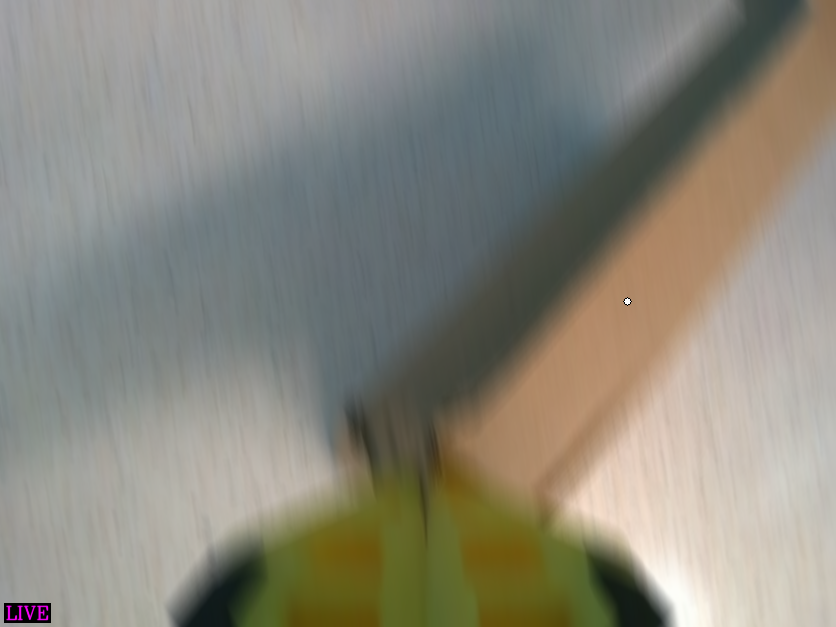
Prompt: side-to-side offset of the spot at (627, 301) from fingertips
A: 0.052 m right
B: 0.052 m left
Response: A

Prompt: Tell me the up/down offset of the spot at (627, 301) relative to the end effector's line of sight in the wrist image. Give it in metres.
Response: 0.016 m up

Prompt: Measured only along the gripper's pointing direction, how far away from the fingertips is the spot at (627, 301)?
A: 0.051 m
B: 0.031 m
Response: A

